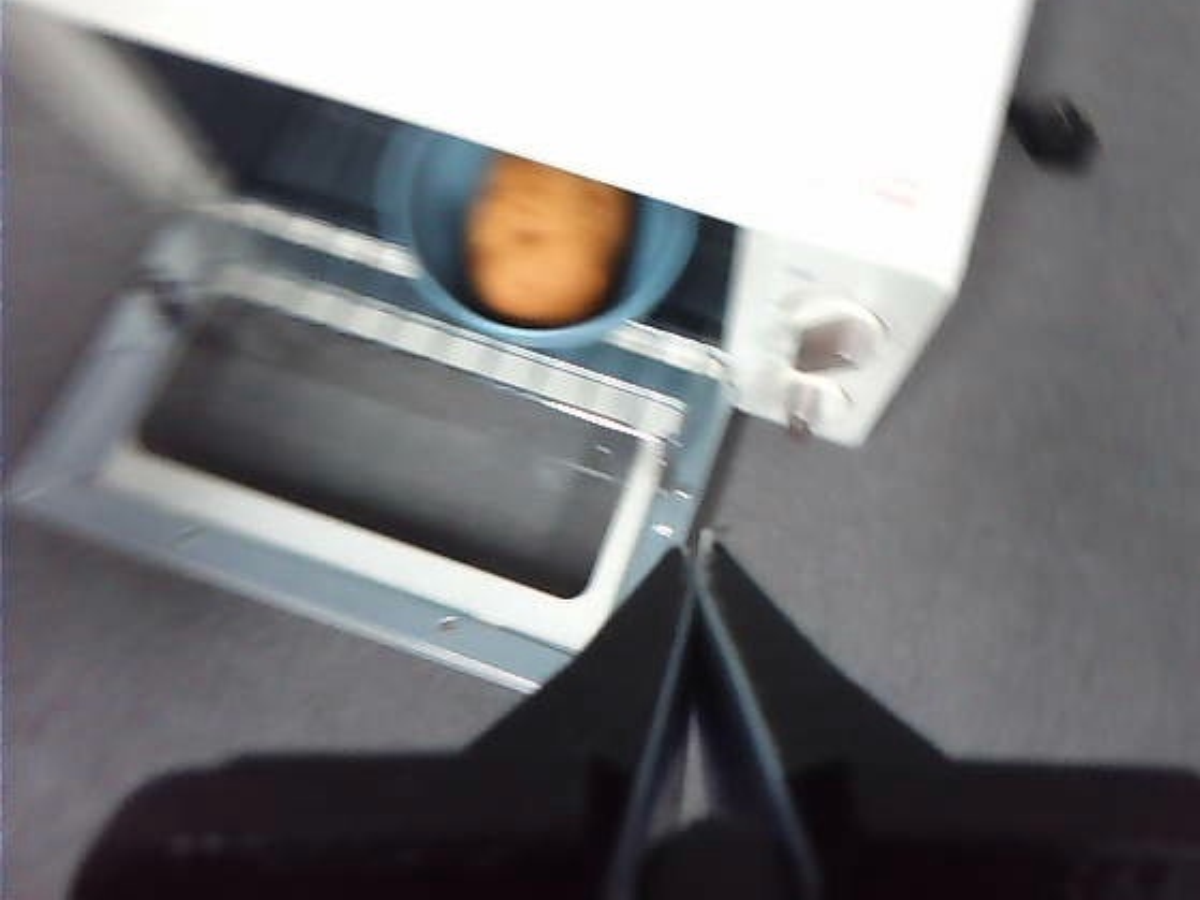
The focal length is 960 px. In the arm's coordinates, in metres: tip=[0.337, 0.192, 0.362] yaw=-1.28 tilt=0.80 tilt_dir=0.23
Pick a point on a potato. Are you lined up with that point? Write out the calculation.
Potato: pixel (542, 239)
Where the gripper would land if lowered straight down: (645, 746)
Offset right in the image ~ -0.052 m
Offset up in the image ~ 0.179 m
Image right, in the arm's axes = (cos(yaw), sin(yaw)) = (cos(-1.28), sin(-1.28)) = (0.287, -0.958)
Image up, in the arm's axes = (-sin(yaw), cos(yaw)) = (0.958, 0.287)
Move = offset right * image right + offset up * image up = -0.052 * (0.287, -0.958) + 0.179 * (0.958, 0.287) = (0.157, 0.101) m
Goal = tip + move = (0.337, 0.192) + (0.157, 0.101) = (0.494, 0.293) m
Distance to move = sqrt(0.157**2 + 0.101**2) = 0.187 m
Lined up (within 0.02 m)? 0.187 >= 0.02, so no
